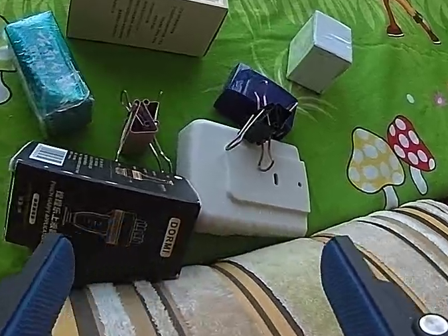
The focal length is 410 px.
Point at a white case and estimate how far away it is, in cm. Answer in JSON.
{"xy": [241, 199], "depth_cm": 21.6}
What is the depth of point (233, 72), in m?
0.263
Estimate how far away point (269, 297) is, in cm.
17.1
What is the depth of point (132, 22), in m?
0.248
